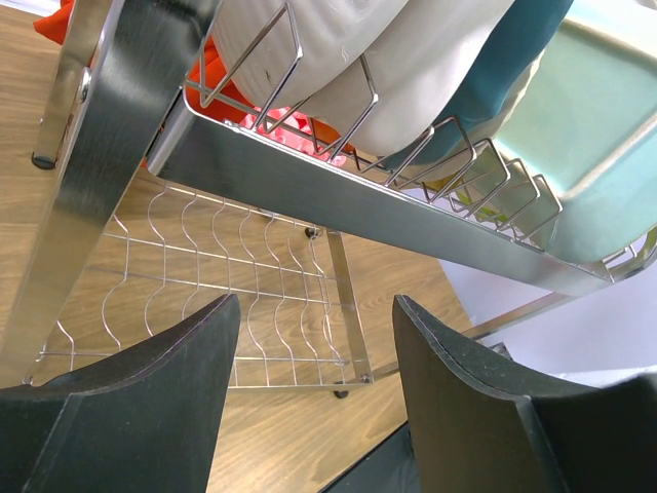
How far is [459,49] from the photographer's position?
0.413 feet

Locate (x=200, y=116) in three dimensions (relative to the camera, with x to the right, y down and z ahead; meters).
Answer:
(-0.035, -0.036, 0.108)

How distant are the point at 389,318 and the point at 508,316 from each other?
1.086 feet

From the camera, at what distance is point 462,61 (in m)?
0.128

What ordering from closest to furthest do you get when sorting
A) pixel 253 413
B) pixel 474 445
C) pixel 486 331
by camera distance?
pixel 474 445, pixel 486 331, pixel 253 413

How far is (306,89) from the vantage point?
0.140m

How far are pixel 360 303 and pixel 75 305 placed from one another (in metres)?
0.422

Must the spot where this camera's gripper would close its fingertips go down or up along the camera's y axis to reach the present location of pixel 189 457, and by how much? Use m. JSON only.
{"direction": "down", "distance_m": 0.032}

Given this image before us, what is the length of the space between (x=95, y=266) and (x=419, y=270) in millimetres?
614

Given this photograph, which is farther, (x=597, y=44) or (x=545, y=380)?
(x=597, y=44)

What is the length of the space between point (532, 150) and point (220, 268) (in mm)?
410

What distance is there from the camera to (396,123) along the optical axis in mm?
143

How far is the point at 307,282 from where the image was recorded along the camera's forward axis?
625 millimetres

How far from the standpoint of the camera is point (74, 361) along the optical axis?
0.381 m

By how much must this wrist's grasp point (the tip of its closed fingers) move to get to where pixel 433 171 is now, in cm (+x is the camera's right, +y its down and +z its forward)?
(6.2, -6.3, 7.0)

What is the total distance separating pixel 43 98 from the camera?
1.587 feet

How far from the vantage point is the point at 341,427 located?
543mm

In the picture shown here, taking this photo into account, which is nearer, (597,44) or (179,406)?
(179,406)

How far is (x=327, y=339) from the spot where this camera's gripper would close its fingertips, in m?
0.462

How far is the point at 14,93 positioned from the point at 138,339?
0.324 m

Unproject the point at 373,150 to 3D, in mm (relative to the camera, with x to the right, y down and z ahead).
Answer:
(16, -39, 155)

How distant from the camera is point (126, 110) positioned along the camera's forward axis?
4.27 inches

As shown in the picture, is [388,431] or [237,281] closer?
[237,281]

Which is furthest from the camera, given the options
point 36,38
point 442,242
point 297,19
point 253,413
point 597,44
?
point 36,38

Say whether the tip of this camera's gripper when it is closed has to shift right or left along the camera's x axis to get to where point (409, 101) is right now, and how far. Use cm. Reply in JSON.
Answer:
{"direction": "right", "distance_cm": 3.3}

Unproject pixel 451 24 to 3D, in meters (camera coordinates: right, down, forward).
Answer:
(0.036, -0.068, 0.120)

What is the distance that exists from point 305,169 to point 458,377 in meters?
0.084
